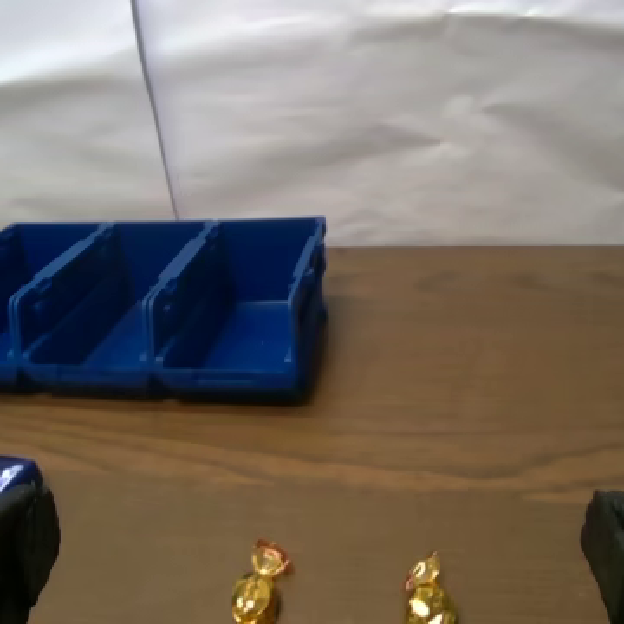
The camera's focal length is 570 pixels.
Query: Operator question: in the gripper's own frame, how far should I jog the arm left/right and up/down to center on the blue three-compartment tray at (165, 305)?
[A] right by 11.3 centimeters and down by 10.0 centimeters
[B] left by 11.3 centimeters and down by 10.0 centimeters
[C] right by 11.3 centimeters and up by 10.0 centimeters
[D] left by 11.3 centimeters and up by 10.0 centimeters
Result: B
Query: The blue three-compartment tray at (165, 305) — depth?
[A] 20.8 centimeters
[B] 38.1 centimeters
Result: B
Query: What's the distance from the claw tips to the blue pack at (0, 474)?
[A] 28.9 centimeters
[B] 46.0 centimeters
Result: A
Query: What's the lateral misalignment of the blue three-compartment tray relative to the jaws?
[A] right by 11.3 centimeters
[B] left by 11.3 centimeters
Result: B
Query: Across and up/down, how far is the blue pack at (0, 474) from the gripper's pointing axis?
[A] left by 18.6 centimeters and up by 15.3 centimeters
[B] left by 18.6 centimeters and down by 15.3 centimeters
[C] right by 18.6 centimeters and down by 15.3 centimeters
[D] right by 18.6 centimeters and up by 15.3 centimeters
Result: B
